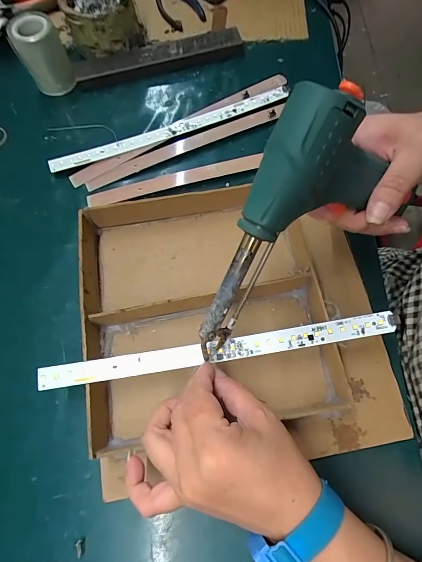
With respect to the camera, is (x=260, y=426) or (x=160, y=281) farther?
(x=160, y=281)

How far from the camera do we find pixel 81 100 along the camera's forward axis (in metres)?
0.443

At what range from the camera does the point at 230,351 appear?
266mm

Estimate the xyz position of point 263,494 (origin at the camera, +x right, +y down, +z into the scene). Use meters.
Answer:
(0.030, 0.124, 0.180)

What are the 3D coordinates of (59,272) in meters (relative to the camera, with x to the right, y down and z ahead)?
(-0.153, -0.007, 0.348)

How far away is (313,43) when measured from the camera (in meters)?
0.463

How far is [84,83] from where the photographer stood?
443mm

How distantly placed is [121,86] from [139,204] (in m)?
0.213

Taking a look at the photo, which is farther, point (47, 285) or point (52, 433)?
point (47, 285)

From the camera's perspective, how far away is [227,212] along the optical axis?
0.357 metres

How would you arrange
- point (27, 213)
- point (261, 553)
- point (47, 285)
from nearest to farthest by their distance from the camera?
point (261, 553), point (47, 285), point (27, 213)

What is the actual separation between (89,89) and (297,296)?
369 millimetres

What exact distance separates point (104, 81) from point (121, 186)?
15.8cm

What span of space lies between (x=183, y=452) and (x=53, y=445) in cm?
14.5

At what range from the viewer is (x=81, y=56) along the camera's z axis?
468 mm

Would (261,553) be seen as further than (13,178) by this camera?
No

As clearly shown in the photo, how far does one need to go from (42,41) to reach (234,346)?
0.397 m

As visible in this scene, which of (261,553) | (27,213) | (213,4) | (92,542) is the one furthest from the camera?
(213,4)

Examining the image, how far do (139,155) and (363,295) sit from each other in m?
0.286

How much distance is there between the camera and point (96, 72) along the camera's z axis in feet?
1.439

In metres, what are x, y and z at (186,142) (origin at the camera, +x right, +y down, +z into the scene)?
(-0.027, -0.155, 0.392)

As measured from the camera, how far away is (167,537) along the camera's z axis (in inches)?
9.61

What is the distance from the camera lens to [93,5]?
42.7 centimetres
